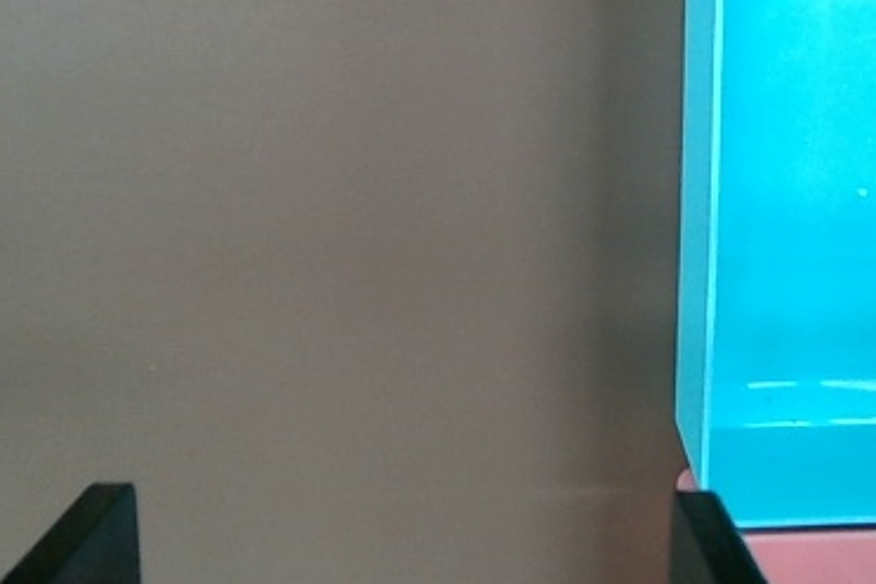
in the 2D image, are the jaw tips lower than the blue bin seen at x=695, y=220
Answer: Yes.
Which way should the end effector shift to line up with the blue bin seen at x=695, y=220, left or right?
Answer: Right!
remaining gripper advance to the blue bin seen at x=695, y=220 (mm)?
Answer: 342 mm forward.
